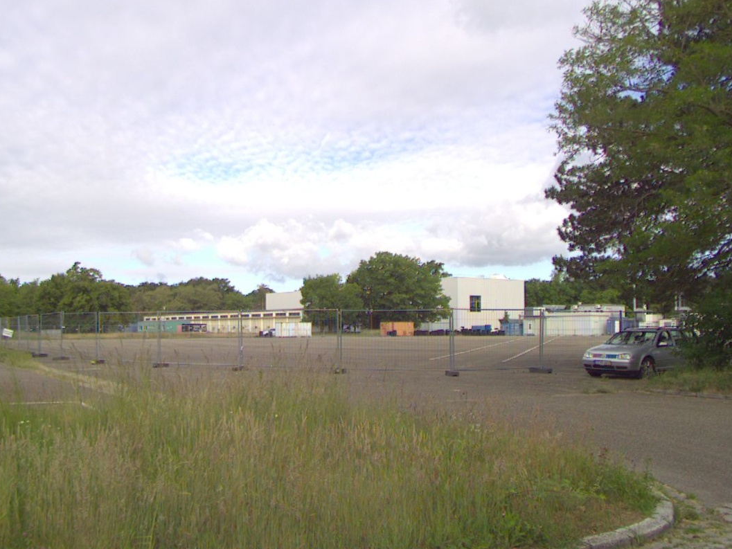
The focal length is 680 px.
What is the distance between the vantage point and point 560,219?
26463 mm

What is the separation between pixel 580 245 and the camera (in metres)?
26.0

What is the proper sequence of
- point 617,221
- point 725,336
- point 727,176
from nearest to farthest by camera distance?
1. point 727,176
2. point 725,336
3. point 617,221

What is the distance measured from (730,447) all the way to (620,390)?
7.25m

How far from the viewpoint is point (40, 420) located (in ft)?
22.2

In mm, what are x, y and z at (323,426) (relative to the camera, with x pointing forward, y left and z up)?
(7214, 477, -1563)

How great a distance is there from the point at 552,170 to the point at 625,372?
325 inches

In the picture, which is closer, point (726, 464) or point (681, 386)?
point (726, 464)

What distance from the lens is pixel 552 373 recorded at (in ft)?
67.9

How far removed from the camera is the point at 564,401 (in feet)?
44.9

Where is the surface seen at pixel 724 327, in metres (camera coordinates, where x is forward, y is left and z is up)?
(18.93, -8.88, -1.35)

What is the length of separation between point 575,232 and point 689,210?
29.8ft

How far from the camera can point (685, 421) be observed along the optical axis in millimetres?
11152

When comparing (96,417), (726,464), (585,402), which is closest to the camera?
(96,417)

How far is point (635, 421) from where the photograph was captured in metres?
11.1

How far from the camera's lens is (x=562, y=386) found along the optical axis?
1748 centimetres

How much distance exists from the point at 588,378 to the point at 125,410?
1628 cm

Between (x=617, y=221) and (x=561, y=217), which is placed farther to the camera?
(x=617, y=221)

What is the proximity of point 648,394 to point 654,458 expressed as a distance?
738 cm

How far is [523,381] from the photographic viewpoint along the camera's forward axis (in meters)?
18.1

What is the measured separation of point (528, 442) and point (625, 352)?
14.7 meters

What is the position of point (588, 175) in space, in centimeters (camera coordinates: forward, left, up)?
(2528, -745, 323)
